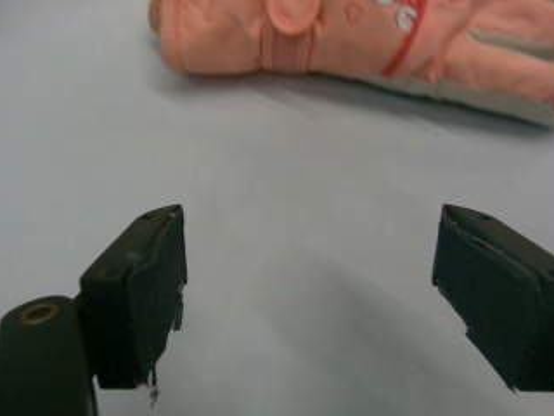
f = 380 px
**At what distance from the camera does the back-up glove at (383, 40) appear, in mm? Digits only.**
159

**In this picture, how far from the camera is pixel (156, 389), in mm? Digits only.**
118

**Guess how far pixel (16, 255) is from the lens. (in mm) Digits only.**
143

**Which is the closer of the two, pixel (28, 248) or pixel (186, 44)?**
pixel (28, 248)

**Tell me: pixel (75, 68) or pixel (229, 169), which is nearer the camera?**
pixel (229, 169)

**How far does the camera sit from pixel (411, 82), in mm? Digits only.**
170

